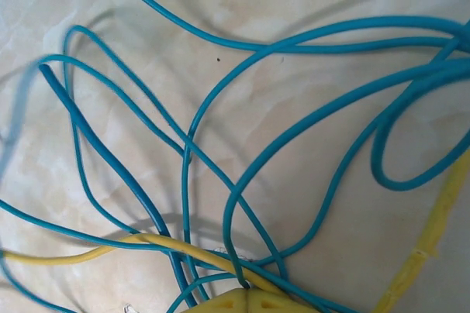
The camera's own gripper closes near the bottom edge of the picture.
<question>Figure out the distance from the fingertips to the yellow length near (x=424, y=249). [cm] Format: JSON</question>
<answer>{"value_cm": 5.1}</answer>
